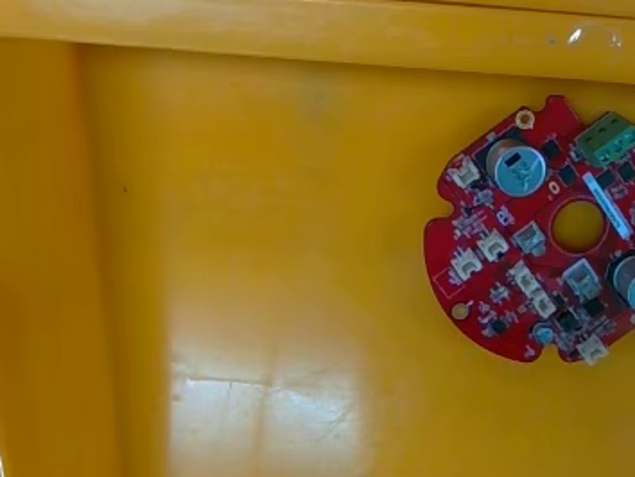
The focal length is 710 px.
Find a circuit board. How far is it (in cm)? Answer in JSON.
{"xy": [503, 273], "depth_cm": 24.2}
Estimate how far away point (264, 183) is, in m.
0.24
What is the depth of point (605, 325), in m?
0.25
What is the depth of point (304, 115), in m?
0.24
